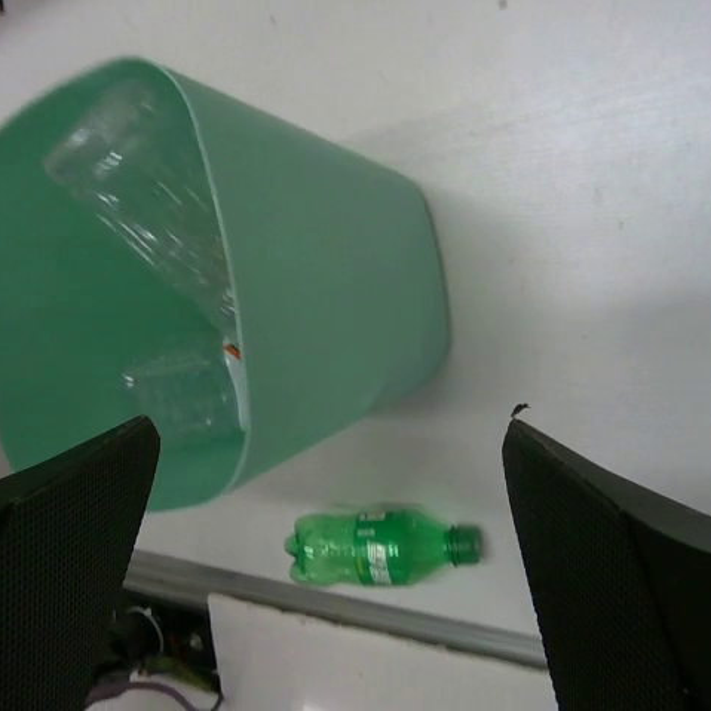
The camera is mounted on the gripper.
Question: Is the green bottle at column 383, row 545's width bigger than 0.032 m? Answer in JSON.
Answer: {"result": true}

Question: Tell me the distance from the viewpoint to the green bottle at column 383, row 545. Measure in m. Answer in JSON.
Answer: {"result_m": 0.459}

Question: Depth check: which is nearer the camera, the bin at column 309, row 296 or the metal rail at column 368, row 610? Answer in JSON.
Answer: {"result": "bin"}

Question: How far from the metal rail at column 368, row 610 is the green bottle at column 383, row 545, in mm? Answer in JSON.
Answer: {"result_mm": 122}

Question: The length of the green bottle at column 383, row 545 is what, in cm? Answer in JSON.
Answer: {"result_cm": 16.6}

